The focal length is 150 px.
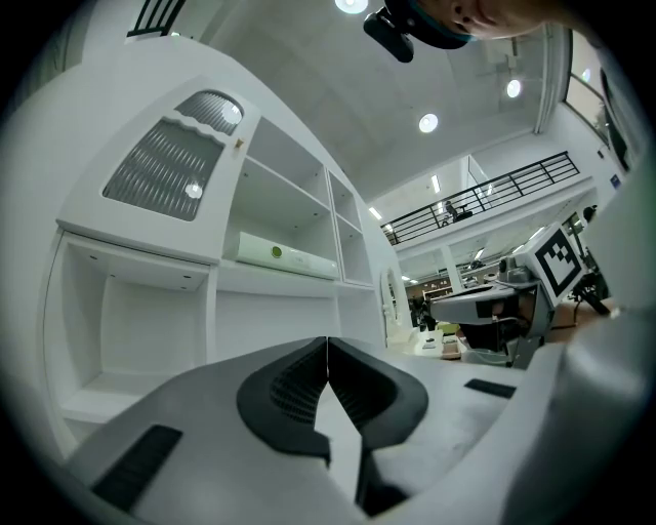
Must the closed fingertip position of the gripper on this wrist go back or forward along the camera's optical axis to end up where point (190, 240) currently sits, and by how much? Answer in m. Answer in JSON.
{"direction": "forward", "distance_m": 0.093}

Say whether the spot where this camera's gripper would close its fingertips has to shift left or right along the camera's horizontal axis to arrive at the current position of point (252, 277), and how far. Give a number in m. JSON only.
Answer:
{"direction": "left", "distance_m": 0.182}

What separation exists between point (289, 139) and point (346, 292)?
755 mm

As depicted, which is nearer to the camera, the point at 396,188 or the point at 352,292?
the point at 352,292

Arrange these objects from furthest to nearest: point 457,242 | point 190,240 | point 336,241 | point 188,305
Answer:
1. point 457,242
2. point 336,241
3. point 188,305
4. point 190,240

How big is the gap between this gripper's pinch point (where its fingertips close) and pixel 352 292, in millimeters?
642

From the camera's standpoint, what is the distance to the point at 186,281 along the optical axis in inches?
9.99

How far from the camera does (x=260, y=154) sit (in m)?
0.611

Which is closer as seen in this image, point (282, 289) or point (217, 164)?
point (217, 164)

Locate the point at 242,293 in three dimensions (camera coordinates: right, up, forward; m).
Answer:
(-0.292, -0.108, 0.487)

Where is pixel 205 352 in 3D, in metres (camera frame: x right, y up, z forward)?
(-0.199, -0.147, 0.193)

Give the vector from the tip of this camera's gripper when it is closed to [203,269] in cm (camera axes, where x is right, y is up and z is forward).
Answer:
(-21.9, 4.2, 11.3)

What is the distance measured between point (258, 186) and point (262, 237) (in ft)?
0.708

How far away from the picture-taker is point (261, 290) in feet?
1.589

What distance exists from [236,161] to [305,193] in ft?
0.868

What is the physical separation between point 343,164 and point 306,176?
16.860ft

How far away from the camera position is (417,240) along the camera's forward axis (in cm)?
402.9

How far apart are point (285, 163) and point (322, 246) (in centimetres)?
47.6

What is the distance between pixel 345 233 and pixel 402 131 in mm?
5240

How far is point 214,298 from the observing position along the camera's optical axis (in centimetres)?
22.7

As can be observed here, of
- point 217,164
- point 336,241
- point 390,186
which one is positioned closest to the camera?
point 217,164

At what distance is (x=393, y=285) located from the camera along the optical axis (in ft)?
6.061

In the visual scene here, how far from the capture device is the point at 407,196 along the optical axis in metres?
5.408

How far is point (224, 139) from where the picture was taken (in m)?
0.290

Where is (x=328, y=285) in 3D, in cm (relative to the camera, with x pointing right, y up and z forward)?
(0.2, -7.9, 52.0)

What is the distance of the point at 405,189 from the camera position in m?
5.288

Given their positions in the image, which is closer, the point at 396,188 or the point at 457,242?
the point at 457,242
